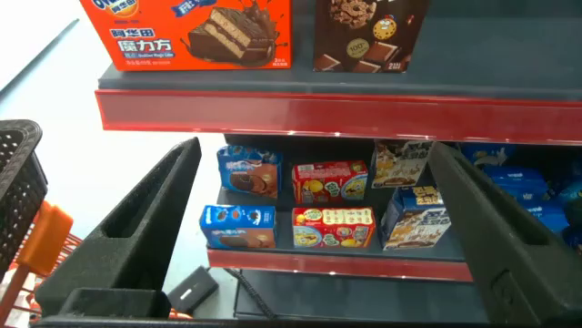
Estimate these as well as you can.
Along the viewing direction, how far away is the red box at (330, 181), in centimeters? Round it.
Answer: Maybe 62 cm.
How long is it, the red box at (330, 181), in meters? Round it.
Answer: Looks like 0.15 m.
